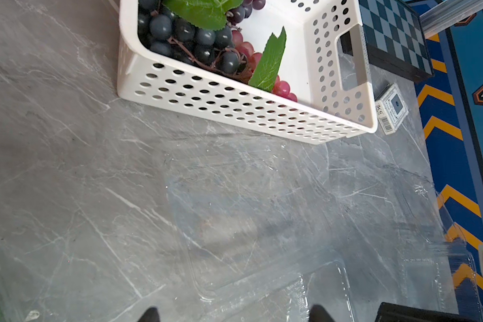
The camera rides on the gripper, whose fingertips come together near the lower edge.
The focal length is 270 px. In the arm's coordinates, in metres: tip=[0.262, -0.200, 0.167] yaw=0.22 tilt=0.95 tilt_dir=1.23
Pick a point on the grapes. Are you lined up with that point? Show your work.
Grapes: pixel (180, 30)
Where the gripper would land if lowered straight down: (122, 284)
Error right in the picture ≈ 0.010 m
Error up in the picture ≈ 0.187 m
Picture right, in the arm's axes = (cos(yaw), sin(yaw)) = (cos(0.22), sin(0.22)) = (0.976, 0.218)
Picture up, in the arm's axes = (-sin(yaw), cos(yaw)) = (-0.218, 0.976)
Move = error right * picture right + error up * picture up = 0.010 * (0.976, 0.218) + 0.187 * (-0.218, 0.976) = (-0.031, 0.185) m
Target = tip + move = (0.262, -0.200) + (-0.031, 0.185) = (0.231, -0.015) m
Length of the move = sqrt((-0.031)^2 + 0.185^2) = 0.188 m
Lined up (within 0.02 m)? 0.188 >= 0.02, so no
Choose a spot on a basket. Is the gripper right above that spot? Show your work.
Basket: pixel (235, 104)
Where the gripper would land if lowered straight down: (122, 284)
Error right in the picture ≈ 0.070 m
Error up in the picture ≈ 0.145 m
Picture right, in the arm's axes = (cos(yaw), sin(yaw)) = (cos(0.22), sin(0.22)) = (0.976, 0.218)
Picture up, in the arm's axes = (-sin(yaw), cos(yaw)) = (-0.218, 0.976)
Move = error right * picture right + error up * picture up = 0.070 * (0.976, 0.218) + 0.145 * (-0.218, 0.976) = (0.037, 0.157) m
Target = tip + move = (0.262, -0.200) + (0.037, 0.157) = (0.299, -0.043) m
Length of the move = sqrt(0.037^2 + 0.157^2) = 0.161 m
Lined up (within 0.02 m)? 0.161 >= 0.02, so no
